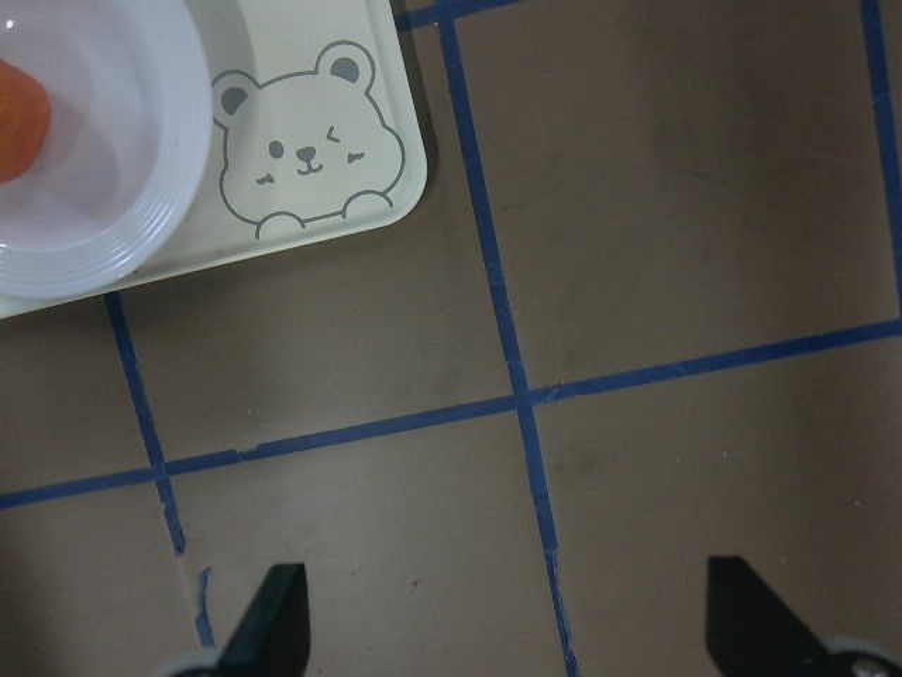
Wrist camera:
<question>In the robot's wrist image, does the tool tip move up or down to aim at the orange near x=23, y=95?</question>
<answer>Up.</answer>
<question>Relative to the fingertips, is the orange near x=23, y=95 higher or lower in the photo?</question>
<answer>Higher.</answer>
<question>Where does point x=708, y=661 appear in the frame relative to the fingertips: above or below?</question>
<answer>Below.</answer>
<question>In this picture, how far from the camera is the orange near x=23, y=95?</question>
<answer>36.9 cm.</answer>
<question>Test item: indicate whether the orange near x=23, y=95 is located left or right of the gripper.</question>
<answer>Left.</answer>
